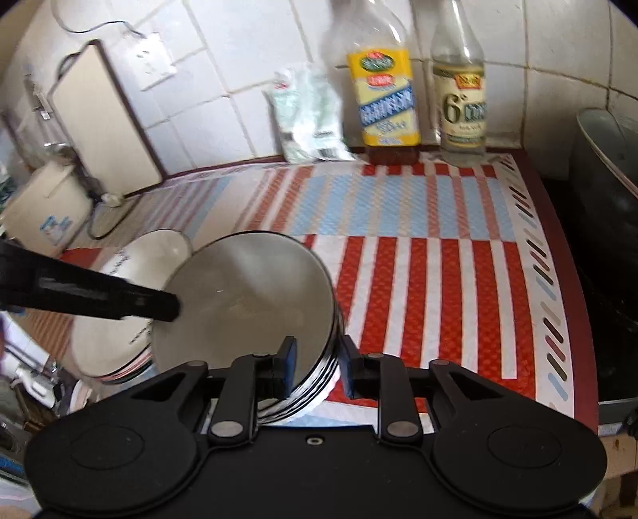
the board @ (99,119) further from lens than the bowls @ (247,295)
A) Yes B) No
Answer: A
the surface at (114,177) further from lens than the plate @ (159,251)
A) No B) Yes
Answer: B
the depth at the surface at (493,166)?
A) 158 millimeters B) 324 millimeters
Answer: B
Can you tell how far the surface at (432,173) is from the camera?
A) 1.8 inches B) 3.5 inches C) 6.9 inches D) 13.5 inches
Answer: D
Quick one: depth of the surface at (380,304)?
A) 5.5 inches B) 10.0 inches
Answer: B
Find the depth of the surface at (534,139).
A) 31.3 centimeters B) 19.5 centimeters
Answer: A
